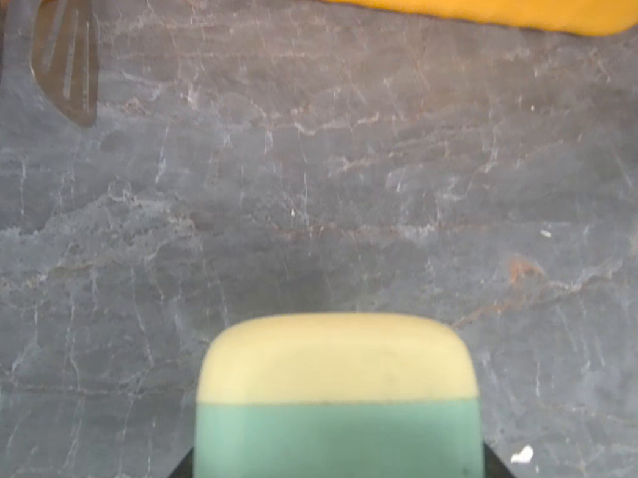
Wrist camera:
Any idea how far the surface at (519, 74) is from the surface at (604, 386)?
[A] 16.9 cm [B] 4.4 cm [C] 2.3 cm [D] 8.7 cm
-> [A]
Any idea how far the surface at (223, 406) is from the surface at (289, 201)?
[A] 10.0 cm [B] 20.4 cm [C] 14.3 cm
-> [C]
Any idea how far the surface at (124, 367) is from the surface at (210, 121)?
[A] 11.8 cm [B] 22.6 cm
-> [A]
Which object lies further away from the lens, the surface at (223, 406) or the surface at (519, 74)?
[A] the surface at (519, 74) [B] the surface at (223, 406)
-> [A]
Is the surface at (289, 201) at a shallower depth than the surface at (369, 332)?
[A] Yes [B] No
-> [B]
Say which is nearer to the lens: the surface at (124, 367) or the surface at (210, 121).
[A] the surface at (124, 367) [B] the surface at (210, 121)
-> [A]
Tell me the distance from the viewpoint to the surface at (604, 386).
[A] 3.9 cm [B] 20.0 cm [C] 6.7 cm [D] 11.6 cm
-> [B]
